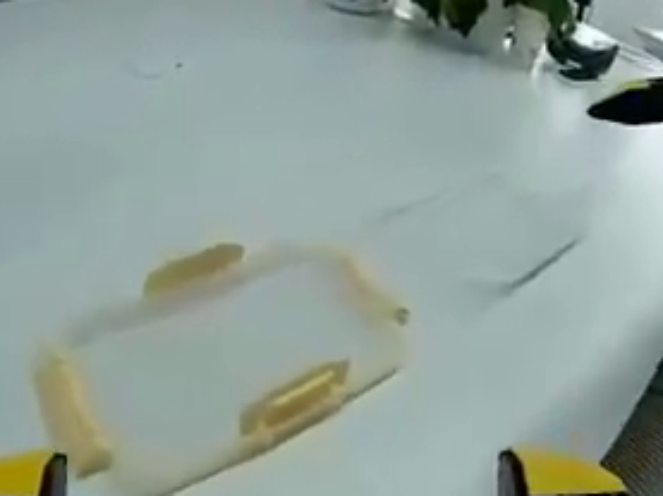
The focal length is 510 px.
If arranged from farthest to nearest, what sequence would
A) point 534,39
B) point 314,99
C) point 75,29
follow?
point 534,39 → point 75,29 → point 314,99

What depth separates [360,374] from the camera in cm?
26.1

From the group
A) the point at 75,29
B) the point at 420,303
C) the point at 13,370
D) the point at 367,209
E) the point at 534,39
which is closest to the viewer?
the point at 13,370

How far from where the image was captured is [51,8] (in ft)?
2.574

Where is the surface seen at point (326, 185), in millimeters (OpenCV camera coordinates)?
(-4, -49, 402)

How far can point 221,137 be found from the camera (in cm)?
44.1

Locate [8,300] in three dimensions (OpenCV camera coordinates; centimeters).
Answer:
(-18.7, 3.3, 25.1)

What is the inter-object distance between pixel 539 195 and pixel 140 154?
1.204 feet

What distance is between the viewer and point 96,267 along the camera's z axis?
0.288 meters

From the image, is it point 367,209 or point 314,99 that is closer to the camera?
point 367,209

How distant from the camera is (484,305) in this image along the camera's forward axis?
1.048ft

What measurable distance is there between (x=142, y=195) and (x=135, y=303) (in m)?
0.111

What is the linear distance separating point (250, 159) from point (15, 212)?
0.196m

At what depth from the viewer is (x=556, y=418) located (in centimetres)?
25.3

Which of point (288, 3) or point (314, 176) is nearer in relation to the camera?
point (314, 176)

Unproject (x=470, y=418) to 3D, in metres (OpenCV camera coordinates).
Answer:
(0.072, 0.088, 0.247)

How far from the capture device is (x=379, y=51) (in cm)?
75.3

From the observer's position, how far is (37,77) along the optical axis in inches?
19.98

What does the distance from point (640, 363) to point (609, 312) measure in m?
0.050

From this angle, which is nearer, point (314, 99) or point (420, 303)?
point (420, 303)

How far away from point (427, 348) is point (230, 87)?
1.277ft

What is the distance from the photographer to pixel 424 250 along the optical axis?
0.355 meters

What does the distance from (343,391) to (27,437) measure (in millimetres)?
154
